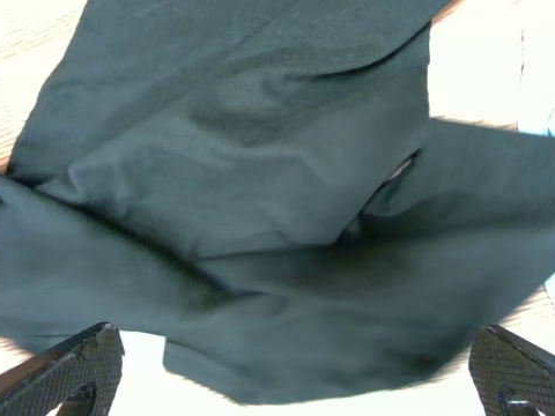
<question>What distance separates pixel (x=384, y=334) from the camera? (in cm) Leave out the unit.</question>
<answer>26.8</answer>
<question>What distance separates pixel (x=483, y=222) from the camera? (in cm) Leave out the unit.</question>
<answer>24.2</answer>
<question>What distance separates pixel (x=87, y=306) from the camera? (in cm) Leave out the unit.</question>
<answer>30.7</answer>
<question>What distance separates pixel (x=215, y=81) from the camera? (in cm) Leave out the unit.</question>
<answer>27.8</answer>
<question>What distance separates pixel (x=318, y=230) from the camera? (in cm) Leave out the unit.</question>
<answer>27.2</answer>
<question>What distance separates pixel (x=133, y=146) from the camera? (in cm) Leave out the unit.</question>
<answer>28.9</answer>
